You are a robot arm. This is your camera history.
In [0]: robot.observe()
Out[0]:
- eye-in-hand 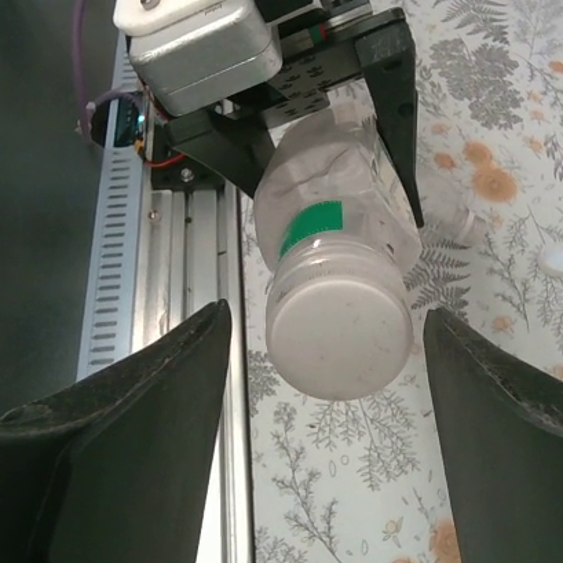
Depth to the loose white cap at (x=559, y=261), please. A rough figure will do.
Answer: Somewhere near 19 in.
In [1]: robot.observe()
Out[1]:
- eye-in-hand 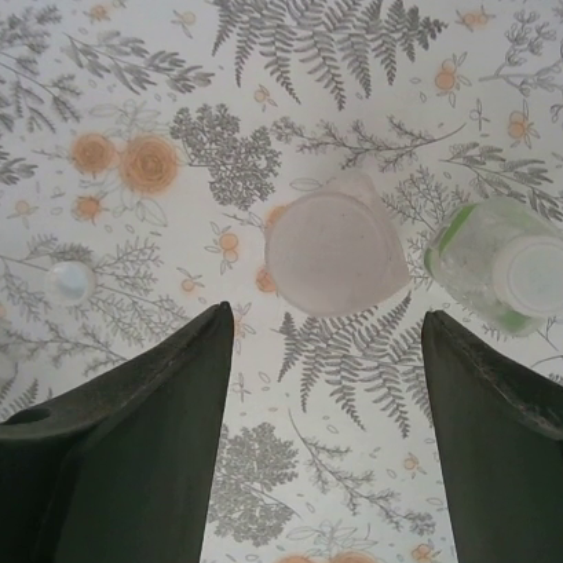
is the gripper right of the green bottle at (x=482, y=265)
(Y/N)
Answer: N
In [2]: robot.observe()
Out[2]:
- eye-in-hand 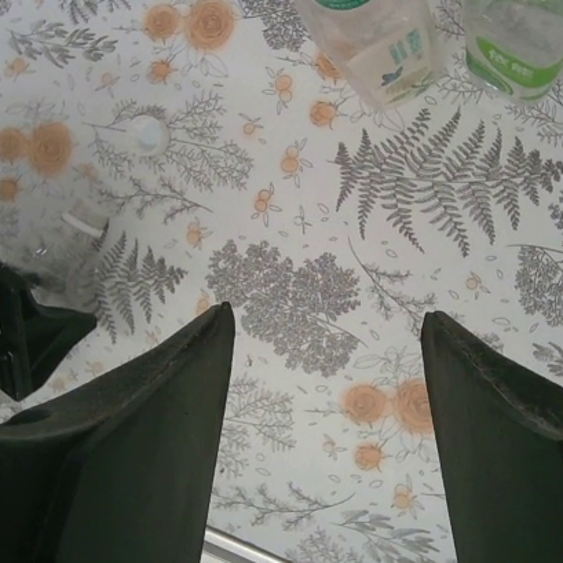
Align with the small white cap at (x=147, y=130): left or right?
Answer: Pretty sure it's left.
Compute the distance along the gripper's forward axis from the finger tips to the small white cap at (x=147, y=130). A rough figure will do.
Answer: 10 in in the pointing direction.
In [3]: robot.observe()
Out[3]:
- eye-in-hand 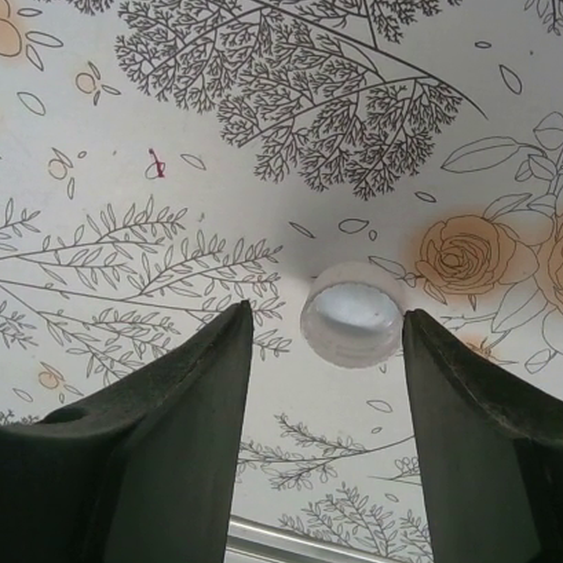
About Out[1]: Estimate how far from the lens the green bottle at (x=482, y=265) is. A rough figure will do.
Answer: It's about 9 in away.
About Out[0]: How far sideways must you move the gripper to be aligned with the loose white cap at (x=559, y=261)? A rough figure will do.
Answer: 8 in right, roughly.
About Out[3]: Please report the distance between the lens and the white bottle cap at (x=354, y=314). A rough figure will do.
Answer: Roughly 6 in from the viewpoint.
